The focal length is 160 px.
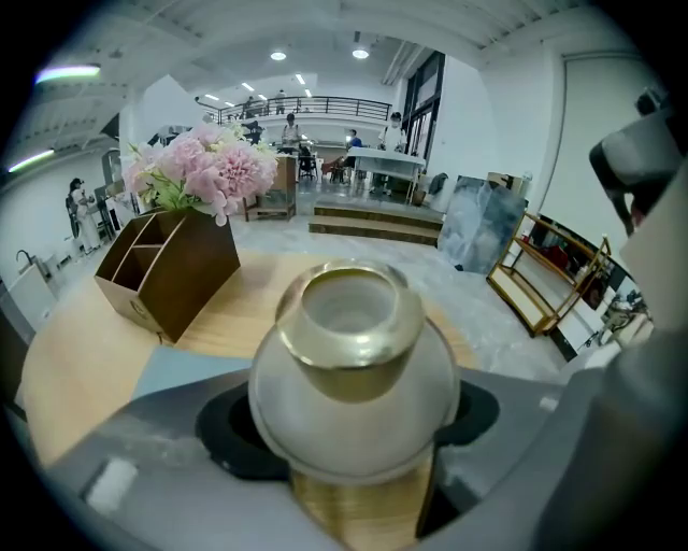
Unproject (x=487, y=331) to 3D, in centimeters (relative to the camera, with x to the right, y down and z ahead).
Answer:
(80.9, 30.6, 74.3)

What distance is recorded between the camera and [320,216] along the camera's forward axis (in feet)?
5.531

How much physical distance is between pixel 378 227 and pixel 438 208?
1.191 m

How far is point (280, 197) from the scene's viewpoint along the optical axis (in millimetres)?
1817

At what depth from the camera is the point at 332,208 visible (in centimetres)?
171.7

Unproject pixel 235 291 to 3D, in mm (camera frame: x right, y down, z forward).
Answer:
(-152, 16, 195)

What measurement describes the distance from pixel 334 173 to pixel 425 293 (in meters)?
4.869

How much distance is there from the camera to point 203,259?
0.533 ft

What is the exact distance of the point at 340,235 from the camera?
155.9 cm

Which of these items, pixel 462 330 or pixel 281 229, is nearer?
pixel 462 330

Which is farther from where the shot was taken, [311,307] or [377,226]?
[377,226]

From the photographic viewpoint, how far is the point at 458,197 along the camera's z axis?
3.996 feet

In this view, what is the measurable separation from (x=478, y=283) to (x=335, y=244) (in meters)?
1.264

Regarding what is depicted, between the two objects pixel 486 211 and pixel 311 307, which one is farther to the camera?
pixel 486 211

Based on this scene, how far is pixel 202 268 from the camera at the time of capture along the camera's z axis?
0.162 metres

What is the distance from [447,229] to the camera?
140.9cm

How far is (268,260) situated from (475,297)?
1291 millimetres
